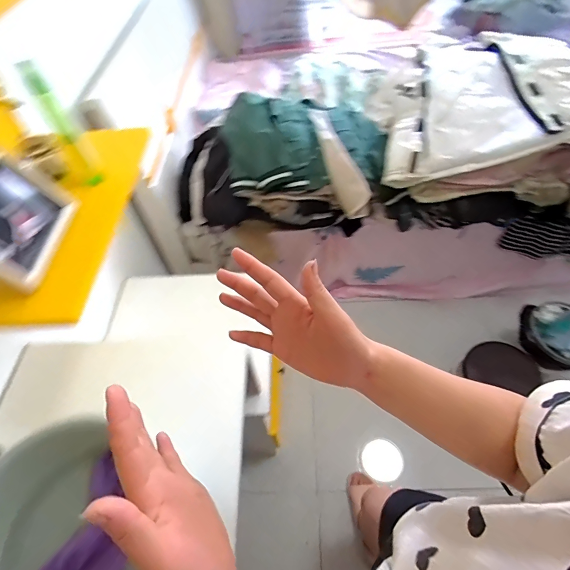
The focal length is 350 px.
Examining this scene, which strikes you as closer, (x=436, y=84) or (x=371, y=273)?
(x=436, y=84)

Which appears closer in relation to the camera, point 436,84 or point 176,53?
point 436,84

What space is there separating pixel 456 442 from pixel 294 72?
1.91 metres

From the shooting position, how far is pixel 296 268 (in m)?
1.52

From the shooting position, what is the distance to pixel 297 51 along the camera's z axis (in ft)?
6.75

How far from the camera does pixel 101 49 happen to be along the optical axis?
1446mm

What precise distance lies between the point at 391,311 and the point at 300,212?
0.76m

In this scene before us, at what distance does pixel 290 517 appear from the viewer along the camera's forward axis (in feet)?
4.01

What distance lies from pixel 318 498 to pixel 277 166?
3.779ft

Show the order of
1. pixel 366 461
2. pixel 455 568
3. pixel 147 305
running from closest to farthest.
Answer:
pixel 455 568
pixel 147 305
pixel 366 461

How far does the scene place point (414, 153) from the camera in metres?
1.08

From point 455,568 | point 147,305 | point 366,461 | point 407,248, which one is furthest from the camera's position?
point 407,248

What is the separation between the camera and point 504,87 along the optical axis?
105.1cm

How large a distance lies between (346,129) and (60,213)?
3.111 ft

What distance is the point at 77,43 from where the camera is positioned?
1.40 m

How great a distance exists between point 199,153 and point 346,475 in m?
1.26

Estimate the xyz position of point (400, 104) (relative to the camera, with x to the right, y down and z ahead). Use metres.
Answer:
(0.381, -0.599, 1.171)

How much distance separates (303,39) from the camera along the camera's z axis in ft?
6.50

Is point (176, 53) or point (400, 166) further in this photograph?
point (176, 53)

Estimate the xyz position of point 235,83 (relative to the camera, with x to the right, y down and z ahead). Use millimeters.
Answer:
(-242, -981, 1721)

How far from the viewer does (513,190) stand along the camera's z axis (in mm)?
1082

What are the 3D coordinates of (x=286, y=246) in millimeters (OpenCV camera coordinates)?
(7, -155, 1434)

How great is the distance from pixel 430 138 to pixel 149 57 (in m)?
1.25
